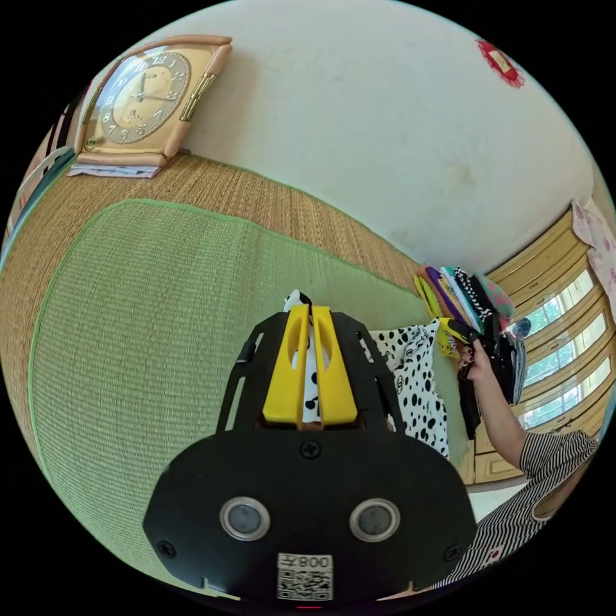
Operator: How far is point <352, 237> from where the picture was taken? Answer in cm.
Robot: 48
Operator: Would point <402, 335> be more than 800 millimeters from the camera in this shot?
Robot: nope
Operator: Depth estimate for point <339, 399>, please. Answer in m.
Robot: 0.07
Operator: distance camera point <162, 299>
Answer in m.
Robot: 0.17
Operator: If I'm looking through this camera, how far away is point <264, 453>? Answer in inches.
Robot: 2
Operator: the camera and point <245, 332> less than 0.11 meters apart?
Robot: nope
